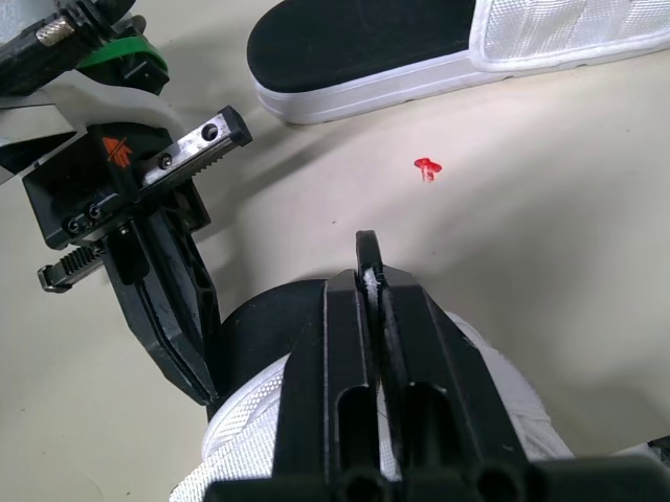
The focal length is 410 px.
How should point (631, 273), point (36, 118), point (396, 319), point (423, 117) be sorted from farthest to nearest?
point (423, 117) → point (631, 273) → point (36, 118) → point (396, 319)

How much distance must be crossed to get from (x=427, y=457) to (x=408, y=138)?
156mm

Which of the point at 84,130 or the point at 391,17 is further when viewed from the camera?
the point at 391,17

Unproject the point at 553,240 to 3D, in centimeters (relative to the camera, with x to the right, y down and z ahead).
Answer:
(8.3, -0.6, 15.7)

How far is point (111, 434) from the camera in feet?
0.542

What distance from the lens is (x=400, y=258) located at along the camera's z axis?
0.168 metres

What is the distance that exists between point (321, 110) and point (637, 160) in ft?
0.463

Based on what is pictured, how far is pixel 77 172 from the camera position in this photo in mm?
134

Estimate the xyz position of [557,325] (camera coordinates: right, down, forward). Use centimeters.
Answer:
(7.8, 2.5, 14.4)

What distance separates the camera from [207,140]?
130 mm

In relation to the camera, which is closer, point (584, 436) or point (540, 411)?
point (540, 411)

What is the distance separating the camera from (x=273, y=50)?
0.215 metres

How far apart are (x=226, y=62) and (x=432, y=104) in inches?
5.21

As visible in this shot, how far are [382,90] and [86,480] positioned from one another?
213 millimetres

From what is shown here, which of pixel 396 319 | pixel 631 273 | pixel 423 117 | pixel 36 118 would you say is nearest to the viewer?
pixel 396 319

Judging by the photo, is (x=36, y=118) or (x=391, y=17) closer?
(x=36, y=118)

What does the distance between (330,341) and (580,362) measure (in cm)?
10.8

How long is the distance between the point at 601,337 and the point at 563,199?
56 millimetres

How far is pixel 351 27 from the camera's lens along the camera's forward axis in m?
0.206

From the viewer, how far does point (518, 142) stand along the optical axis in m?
0.178

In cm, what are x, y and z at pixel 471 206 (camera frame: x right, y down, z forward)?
(5.6, -2.0, 17.1)

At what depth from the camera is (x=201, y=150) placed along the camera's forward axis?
0.426ft

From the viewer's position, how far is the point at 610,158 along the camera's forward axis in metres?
0.166
